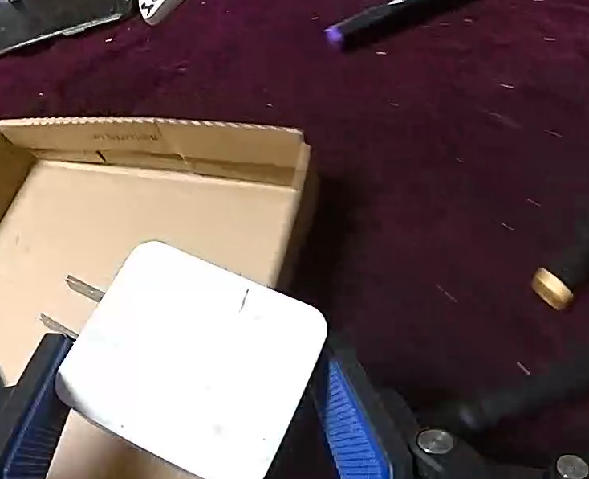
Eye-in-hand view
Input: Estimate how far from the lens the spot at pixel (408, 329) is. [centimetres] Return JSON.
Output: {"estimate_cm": 18.8}
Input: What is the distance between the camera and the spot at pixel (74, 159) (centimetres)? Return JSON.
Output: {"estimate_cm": 26.7}
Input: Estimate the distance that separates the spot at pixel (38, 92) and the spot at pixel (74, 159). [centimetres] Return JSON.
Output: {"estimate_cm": 10.3}
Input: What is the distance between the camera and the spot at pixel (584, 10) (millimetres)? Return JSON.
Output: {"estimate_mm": 234}
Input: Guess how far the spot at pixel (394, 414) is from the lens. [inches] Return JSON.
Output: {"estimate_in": 3.5}
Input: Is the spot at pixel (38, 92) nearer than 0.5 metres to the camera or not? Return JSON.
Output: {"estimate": true}
